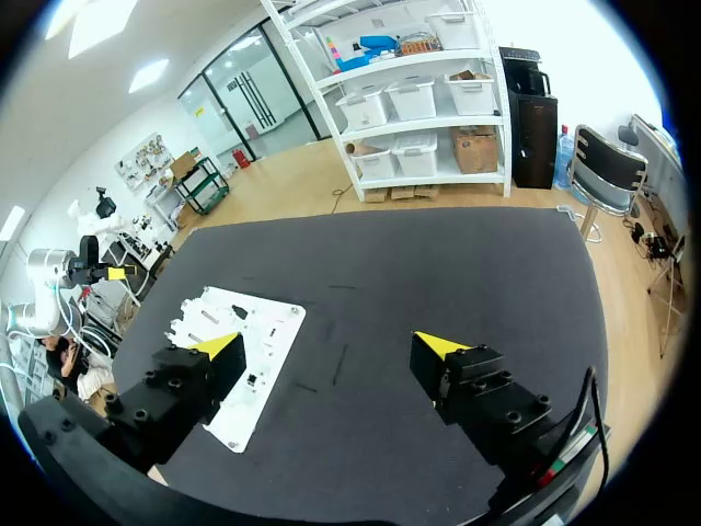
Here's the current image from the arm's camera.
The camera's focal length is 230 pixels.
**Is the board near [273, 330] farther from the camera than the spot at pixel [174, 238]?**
Nope.

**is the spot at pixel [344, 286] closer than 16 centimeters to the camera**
Nope.

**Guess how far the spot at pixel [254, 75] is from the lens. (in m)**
About 2.352 meters.

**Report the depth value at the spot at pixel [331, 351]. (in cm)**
About 29.6 centimeters.

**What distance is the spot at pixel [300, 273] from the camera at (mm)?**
About 419 millimeters.

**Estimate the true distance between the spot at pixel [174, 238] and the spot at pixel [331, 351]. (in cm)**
About 375.5 centimeters.

